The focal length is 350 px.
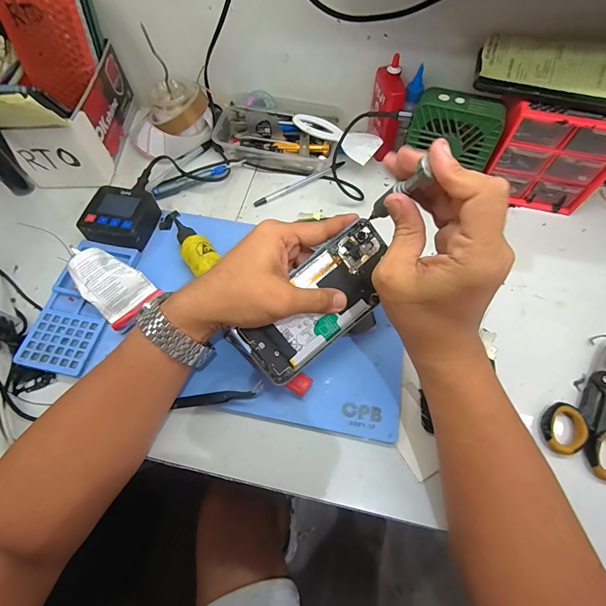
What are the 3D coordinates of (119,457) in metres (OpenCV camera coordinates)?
(-0.148, 0.125, 0.282)

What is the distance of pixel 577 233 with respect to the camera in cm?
44.1

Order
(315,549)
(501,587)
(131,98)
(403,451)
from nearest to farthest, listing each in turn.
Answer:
(501,587), (403,451), (131,98), (315,549)

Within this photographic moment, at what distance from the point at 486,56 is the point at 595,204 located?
246mm

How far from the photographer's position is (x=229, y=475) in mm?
314

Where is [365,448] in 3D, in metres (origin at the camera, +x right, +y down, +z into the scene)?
(0.059, 0.136, 0.325)

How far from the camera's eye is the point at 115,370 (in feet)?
0.897

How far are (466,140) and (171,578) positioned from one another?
117.1 centimetres

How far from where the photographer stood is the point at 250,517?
0.484 meters

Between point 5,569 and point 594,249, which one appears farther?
point 594,249

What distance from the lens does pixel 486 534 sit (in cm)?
24.4

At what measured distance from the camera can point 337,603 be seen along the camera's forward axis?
0.890m

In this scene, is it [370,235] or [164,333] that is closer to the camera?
[164,333]

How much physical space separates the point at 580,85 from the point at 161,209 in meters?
0.484

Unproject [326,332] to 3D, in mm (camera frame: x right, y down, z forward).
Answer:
(22, 27, 322)

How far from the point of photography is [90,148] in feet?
1.418

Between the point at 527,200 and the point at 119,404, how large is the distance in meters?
0.518

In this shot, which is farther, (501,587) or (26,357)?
(26,357)

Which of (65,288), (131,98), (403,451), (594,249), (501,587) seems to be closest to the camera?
(501,587)

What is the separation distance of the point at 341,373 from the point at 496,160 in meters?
0.313

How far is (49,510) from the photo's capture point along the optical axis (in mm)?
258

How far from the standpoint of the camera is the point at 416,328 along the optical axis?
0.244 metres

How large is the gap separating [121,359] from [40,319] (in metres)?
0.160
